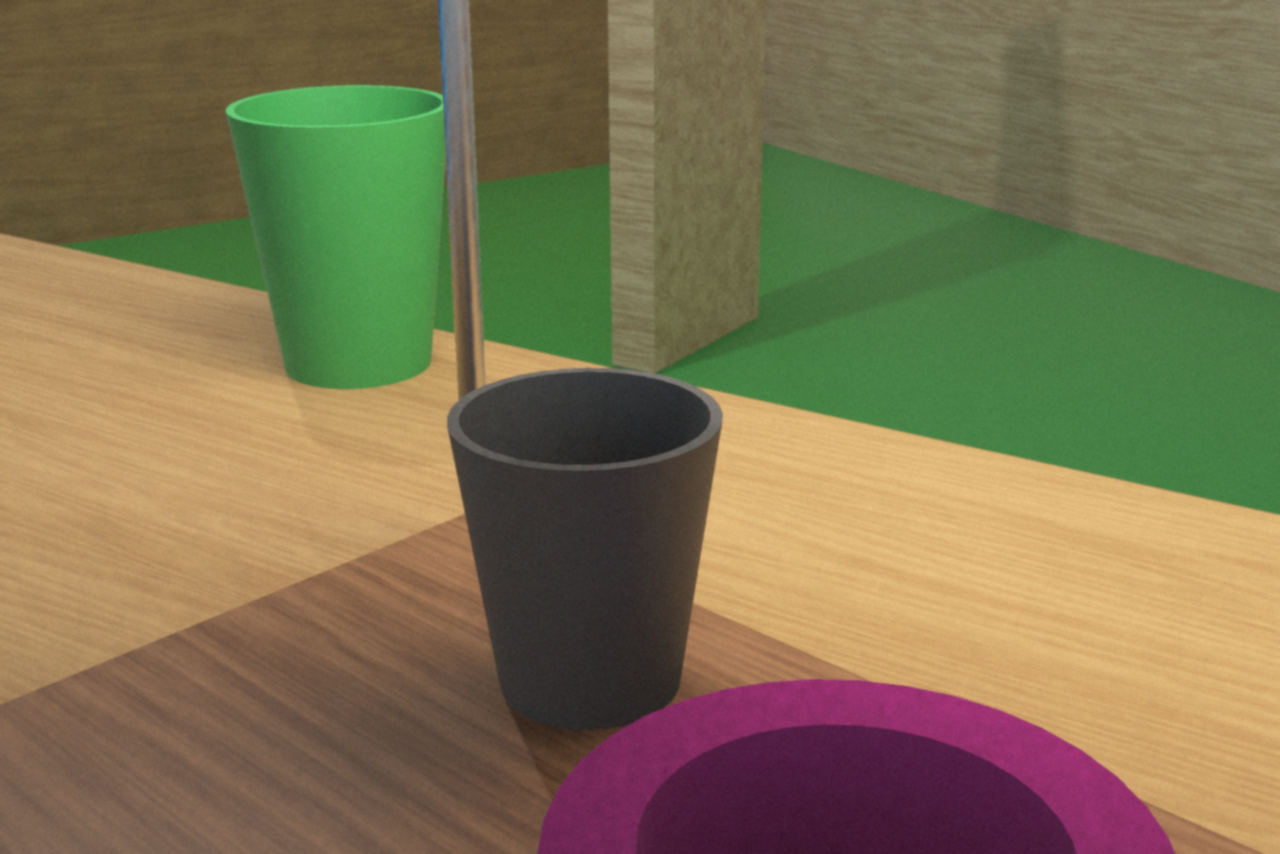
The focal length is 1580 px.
how far is the point at (1245,711) from the cup located at (346,226) in real life
Give it in mm. Just the number.
374
Judging by depth only, is the point at (1105,372) nearer to the viewer than the cup located at (346,226)?
Nope
How far is the point at (1267,2) from where the picture was taken? Give it in mm. Just the number.
2879
